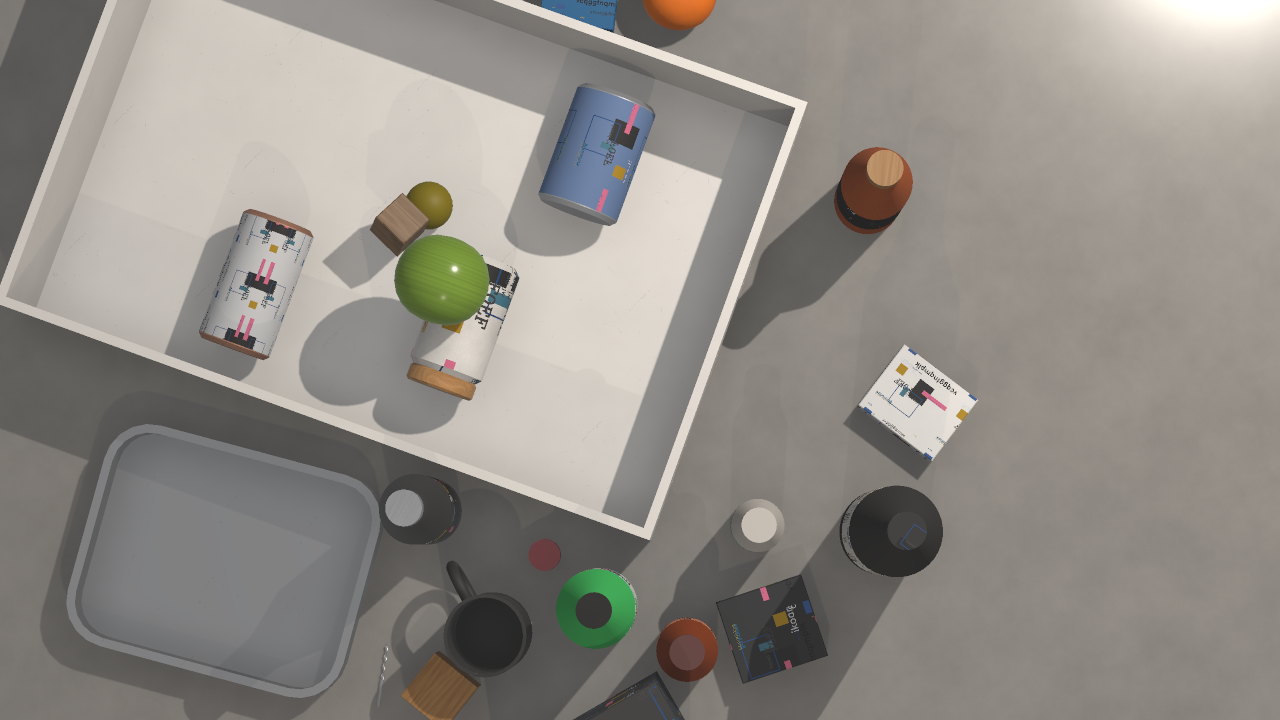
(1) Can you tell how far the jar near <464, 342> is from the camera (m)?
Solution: Its depth is about 2.54 meters.
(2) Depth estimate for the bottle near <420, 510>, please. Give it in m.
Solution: Estimated at 2.37 meters.
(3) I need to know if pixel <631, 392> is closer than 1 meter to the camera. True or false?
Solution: false
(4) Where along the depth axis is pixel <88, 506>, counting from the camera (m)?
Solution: Pixel <88, 506> sits about 2.60 meters away.
